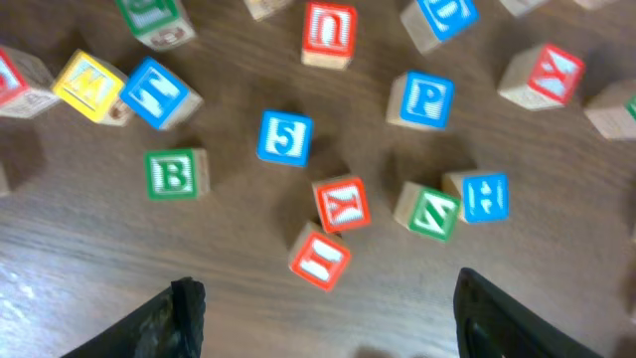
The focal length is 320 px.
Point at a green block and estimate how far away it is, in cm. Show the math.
Position in the image: (435, 212)
Opposite edges: (428, 235), (442, 193)
Size in pixels = sqrt((442 - 428)**2 + (235 - 193)**2) = 44 px
Physical size ~ 2.9 cm
Depth = focal length * physical size / size in pixels = 320 * 2.9 / 44 = 21.1 cm
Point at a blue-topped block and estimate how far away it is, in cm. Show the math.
Position in the image: (285, 127)
Opposite edges: (261, 134), (310, 142)
Size in pixels = sqrt((310 - 261)**2 + (142 - 134)**2) = 50 px
Physical size ~ 3.1 cm
Depth = focal length * physical size / size in pixels = 320 * 3.1 / 50 = 19.8 cm
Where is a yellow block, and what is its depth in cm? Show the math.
Position in the image: (86, 86)
Opposite edges: (64, 68), (113, 104)
Size in pixels = sqrt((113 - 64)**2 + (104 - 68)**2) = 61 px
Physical size ~ 3.4 cm
Depth = focal length * physical size / size in pixels = 320 * 3.4 / 61 = 17.8 cm
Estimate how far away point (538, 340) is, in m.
0.058
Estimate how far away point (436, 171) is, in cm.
24.0
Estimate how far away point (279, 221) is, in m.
0.236
